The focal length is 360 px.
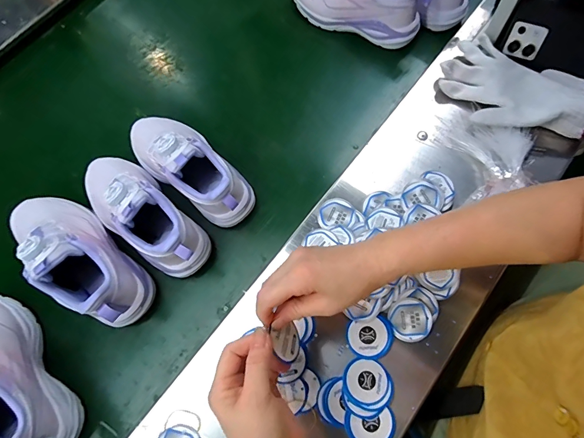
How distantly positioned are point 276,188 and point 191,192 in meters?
0.12

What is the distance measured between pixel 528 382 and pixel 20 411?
1.618ft

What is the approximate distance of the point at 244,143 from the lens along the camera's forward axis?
0.55 metres

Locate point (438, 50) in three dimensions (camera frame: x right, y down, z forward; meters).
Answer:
(0.255, -0.293, 0.608)

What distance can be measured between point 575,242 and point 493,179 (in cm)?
15.6

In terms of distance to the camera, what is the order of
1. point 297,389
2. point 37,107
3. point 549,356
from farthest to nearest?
1. point 37,107
2. point 297,389
3. point 549,356

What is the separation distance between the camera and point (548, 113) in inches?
17.47

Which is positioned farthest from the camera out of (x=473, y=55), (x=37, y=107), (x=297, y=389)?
(x=37, y=107)

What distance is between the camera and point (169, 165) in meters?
0.44

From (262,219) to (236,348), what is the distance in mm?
213

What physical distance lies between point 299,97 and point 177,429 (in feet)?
1.52

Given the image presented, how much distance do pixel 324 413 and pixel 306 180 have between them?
11.76 inches

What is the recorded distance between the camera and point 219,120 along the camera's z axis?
21.87 inches

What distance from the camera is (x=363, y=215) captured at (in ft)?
1.51

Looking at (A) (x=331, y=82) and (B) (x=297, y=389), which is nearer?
(B) (x=297, y=389)

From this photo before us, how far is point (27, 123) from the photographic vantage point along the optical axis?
2.000 feet

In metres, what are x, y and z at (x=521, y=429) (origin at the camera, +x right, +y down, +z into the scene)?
(0.181, 0.166, 0.271)

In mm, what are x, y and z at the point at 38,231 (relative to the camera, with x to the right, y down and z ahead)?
(-300, 14, 457)

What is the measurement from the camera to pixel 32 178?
583 mm

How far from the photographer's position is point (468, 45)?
1.671 ft

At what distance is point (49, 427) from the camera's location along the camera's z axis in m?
0.41

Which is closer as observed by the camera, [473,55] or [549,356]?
[549,356]
